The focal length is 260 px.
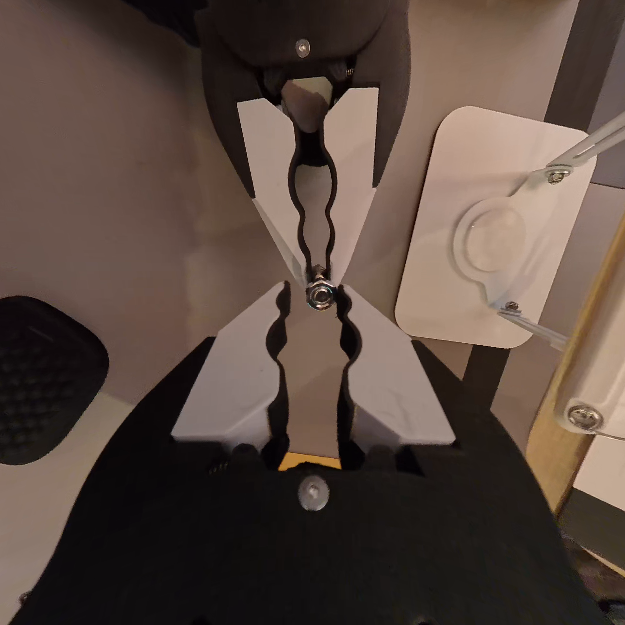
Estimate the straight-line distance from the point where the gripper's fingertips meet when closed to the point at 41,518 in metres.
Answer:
0.46

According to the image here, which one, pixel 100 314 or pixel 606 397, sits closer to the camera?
pixel 606 397

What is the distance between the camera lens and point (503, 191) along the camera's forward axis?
265mm

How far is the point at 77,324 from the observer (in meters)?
0.27

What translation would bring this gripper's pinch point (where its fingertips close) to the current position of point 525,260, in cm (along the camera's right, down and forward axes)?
(22.6, -4.1, 12.6)

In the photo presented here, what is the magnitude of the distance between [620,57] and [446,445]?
1.363 ft

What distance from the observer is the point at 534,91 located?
0.25 m

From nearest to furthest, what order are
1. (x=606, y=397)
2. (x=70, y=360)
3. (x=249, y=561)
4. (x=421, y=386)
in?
(x=249, y=561) < (x=421, y=386) < (x=606, y=397) < (x=70, y=360)

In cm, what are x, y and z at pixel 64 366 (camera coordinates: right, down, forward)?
(-24.8, 5.4, 26.3)

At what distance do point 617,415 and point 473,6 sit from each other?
13.16 inches

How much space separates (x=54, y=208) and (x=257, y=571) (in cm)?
34.3

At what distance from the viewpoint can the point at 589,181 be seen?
26.6 centimetres

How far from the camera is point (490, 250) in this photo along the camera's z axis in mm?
271

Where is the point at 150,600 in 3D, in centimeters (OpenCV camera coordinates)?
(-2.3, 4.1, 3.8)

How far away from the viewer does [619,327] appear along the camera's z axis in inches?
4.47

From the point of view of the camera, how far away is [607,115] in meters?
0.26

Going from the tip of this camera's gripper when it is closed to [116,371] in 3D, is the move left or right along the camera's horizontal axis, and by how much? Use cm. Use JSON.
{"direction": "left", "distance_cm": 21.6}

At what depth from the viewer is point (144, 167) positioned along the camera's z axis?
0.804 feet

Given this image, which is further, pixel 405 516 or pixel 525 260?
pixel 525 260

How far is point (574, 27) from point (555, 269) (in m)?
0.22

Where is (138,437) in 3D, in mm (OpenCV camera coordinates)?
(-41, 30, 62)

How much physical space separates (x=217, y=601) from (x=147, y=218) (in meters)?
0.29

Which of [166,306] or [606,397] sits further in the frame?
[166,306]

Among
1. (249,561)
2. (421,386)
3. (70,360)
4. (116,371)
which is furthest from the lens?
(116,371)

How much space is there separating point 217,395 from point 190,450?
1.5cm

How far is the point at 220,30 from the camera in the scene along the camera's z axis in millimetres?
107

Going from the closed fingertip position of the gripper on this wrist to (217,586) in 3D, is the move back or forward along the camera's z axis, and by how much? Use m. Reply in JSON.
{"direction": "back", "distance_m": 0.114}
